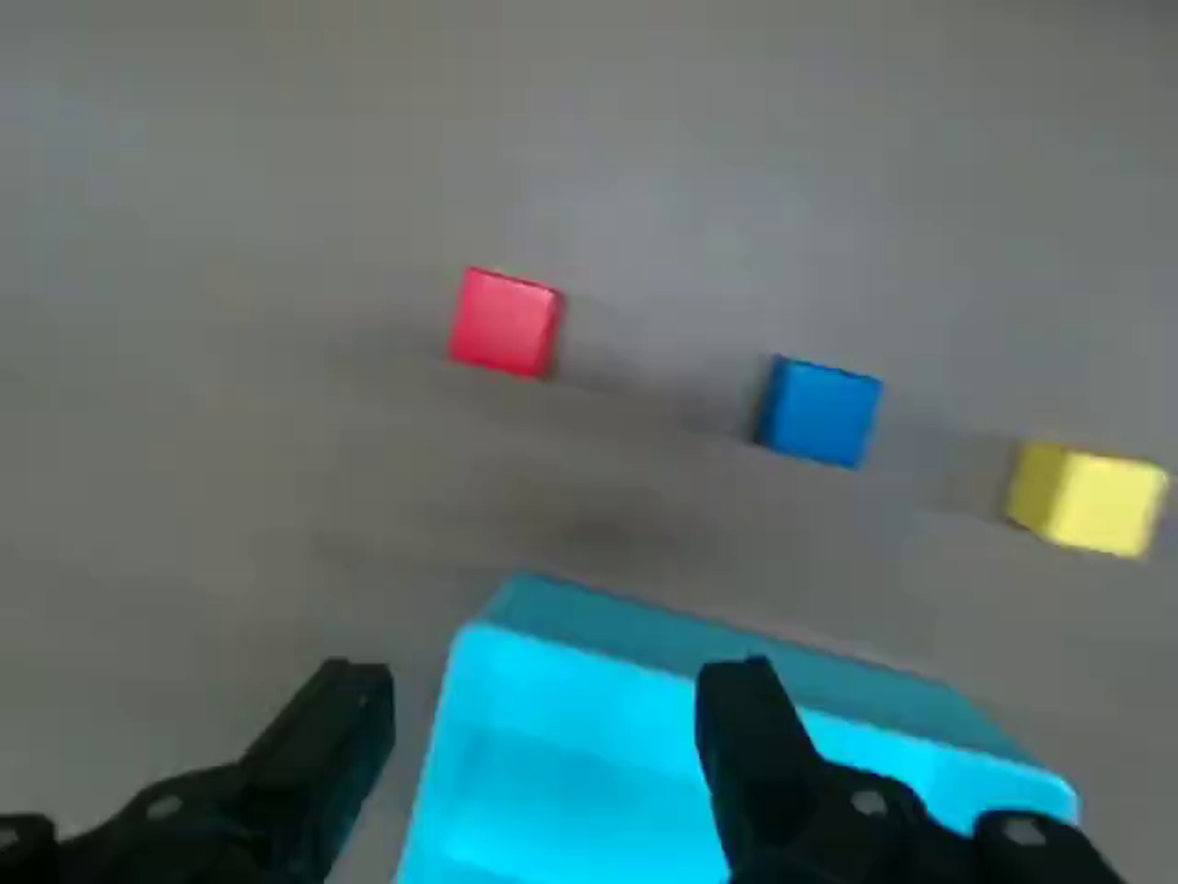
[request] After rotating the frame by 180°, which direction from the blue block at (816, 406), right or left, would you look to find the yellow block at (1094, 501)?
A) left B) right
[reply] A
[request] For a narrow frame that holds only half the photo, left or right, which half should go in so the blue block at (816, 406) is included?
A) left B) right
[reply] B
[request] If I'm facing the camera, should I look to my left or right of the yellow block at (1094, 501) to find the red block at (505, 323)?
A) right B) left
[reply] A
